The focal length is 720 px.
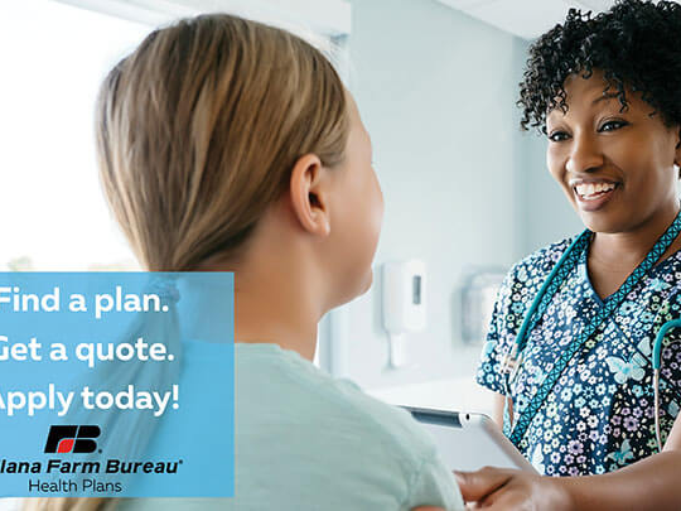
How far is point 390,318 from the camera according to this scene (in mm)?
2398

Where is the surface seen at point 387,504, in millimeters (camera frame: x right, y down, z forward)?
(32, 170, 487)

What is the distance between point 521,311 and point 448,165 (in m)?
1.51

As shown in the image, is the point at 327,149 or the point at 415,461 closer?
the point at 415,461

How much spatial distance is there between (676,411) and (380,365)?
1479mm

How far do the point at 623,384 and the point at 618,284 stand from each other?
18 centimetres

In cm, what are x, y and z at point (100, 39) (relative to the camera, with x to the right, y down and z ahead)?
(-62, -56, 191)

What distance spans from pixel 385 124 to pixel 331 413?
199 cm

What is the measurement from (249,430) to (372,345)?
1.90 metres

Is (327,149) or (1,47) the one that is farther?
(1,47)

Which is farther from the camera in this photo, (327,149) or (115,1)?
(115,1)

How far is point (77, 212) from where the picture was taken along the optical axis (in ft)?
6.15

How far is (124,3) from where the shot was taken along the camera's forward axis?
74.2 inches

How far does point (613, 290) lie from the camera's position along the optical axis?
1120mm

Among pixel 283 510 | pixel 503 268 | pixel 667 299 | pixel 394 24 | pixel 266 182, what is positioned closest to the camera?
pixel 283 510

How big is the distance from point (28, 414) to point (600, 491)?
134cm

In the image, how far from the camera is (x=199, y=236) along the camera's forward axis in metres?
0.56

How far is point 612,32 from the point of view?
106cm

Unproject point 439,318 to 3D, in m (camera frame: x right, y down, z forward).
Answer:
(0.37, 0.24, 2.66)

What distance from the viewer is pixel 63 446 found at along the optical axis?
0.67m

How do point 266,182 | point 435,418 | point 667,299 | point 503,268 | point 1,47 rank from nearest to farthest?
point 266,182
point 435,418
point 667,299
point 1,47
point 503,268

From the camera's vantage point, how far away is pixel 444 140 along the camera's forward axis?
2654mm

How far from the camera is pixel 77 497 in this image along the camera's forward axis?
0.57 metres
